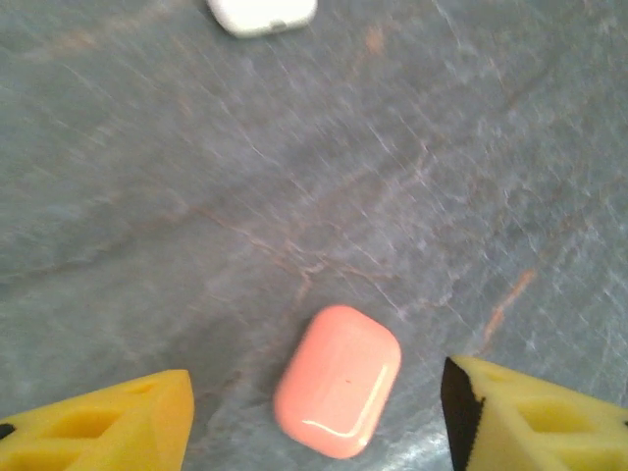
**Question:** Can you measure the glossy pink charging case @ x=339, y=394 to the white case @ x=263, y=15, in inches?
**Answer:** approx 7.6in

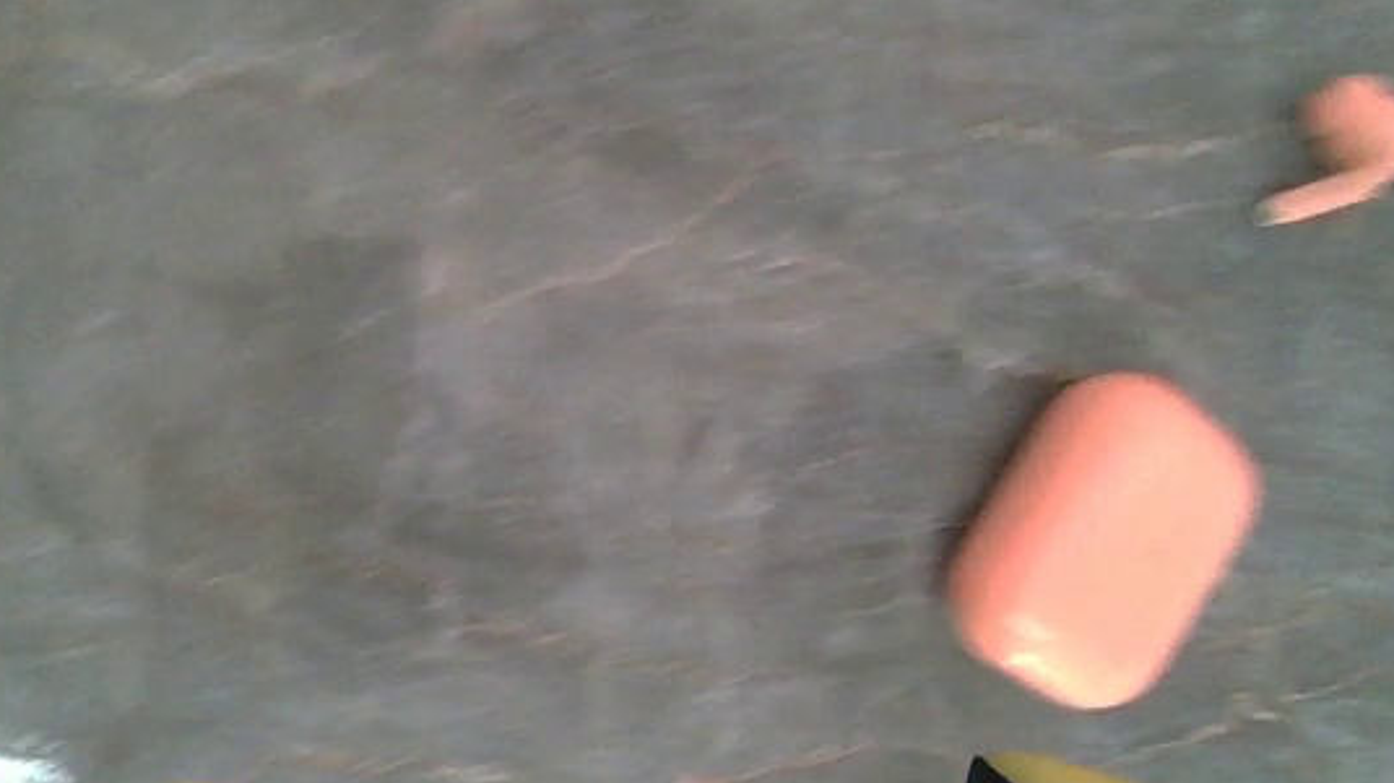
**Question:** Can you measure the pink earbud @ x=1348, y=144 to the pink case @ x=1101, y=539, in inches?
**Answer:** approx 3.8in

